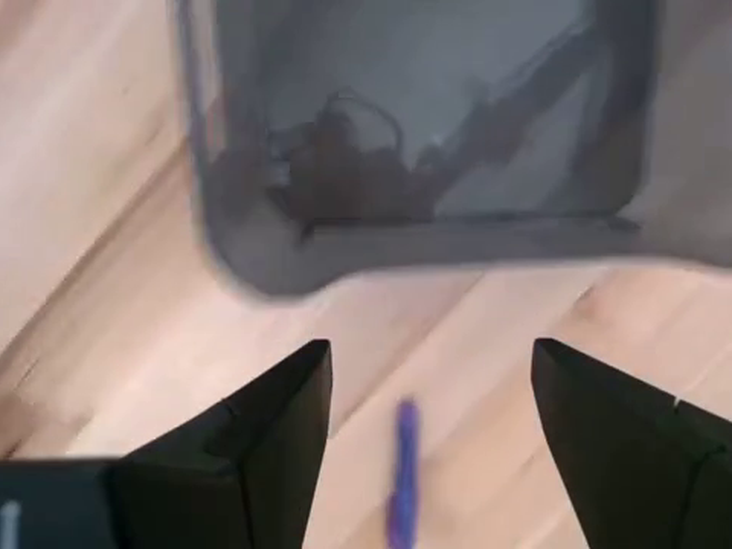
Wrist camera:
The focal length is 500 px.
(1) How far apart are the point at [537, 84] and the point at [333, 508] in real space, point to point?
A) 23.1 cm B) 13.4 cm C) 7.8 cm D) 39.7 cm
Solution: A) 23.1 cm
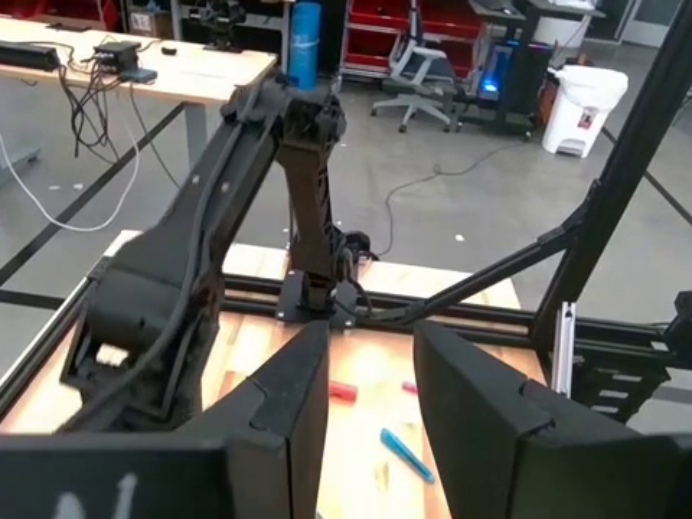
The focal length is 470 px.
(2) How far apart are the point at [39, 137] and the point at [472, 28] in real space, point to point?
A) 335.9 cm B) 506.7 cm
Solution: A) 335.9 cm
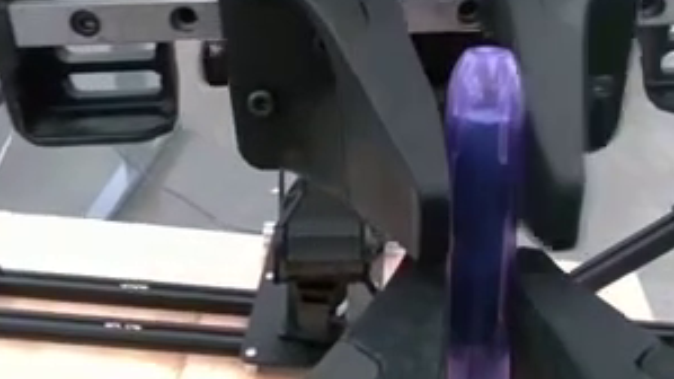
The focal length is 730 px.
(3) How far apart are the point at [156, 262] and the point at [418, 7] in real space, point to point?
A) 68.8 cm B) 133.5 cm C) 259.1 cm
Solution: A) 68.8 cm
